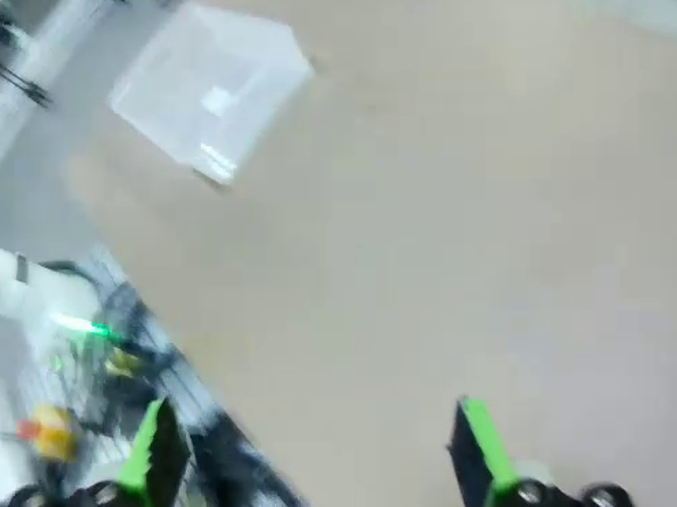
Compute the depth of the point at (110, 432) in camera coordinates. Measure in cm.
76.5
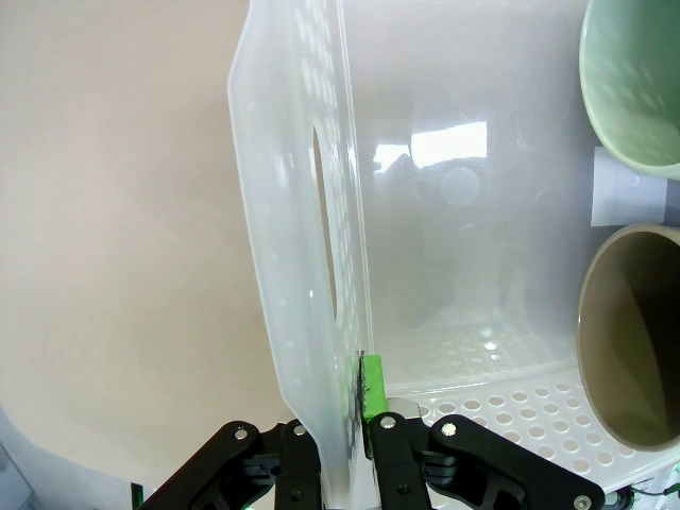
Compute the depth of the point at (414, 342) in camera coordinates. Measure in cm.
21.2
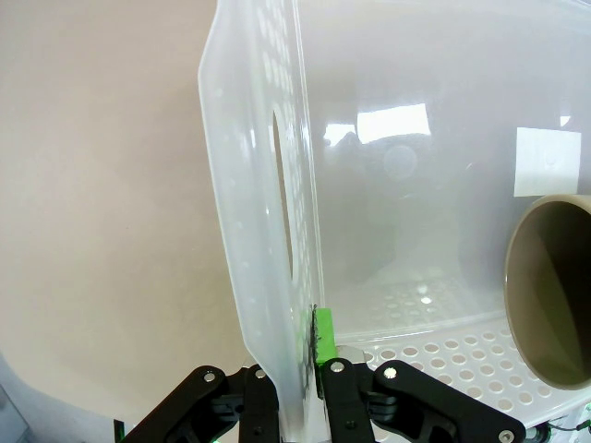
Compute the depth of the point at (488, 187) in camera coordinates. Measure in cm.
15.8
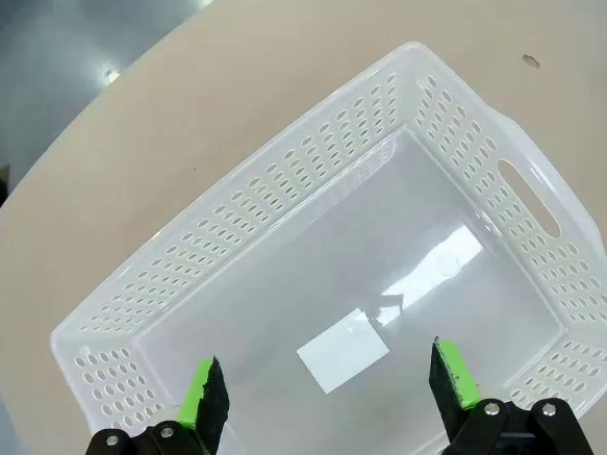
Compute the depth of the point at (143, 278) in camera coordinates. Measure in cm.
20.4
